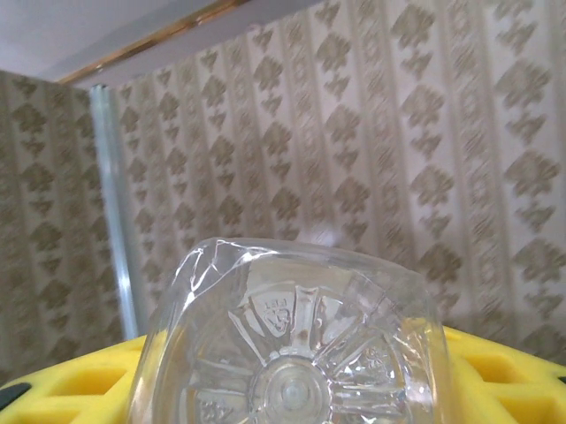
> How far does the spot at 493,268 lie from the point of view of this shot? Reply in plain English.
The depth is 55.2 centimeters.
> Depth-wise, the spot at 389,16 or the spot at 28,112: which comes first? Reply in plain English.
The spot at 389,16 is closer to the camera.
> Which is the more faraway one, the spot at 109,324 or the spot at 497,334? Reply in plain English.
The spot at 109,324.
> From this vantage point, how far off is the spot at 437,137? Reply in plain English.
I'd estimate 57.3 centimeters.
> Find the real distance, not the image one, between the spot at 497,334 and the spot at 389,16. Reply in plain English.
~56.4 centimeters
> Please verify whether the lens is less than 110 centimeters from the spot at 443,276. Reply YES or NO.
YES
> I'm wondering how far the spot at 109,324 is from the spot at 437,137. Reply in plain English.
88.8 centimeters
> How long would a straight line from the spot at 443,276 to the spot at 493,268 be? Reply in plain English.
Close to 7.6 centimeters.
